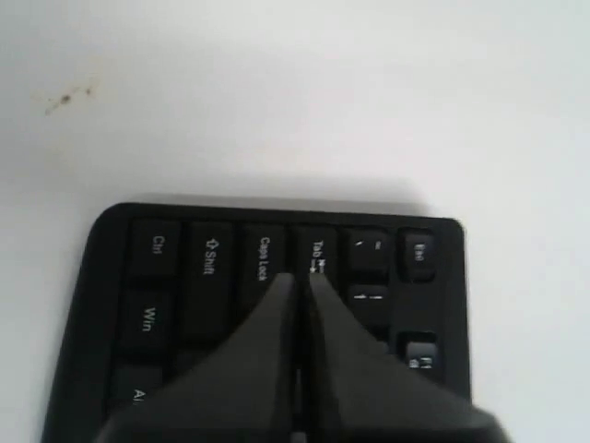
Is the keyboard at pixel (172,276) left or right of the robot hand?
left
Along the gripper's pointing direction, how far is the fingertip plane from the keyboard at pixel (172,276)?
approx. 0.038 m
